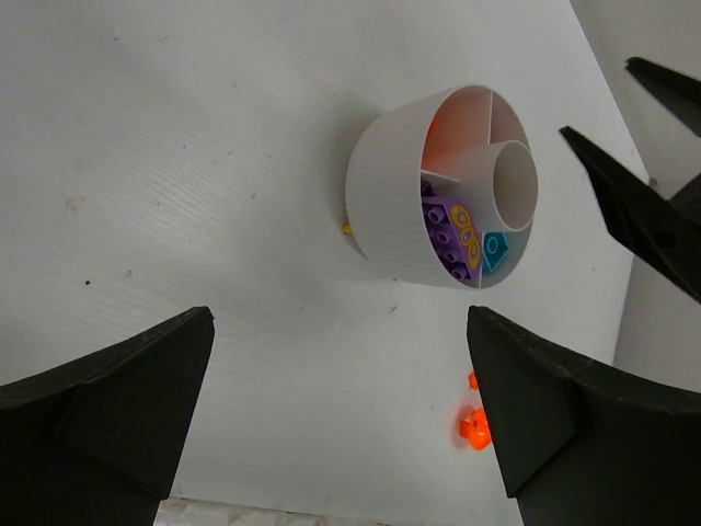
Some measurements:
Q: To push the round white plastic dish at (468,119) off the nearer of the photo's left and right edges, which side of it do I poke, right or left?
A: left
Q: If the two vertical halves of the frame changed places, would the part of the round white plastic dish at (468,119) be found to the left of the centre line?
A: yes
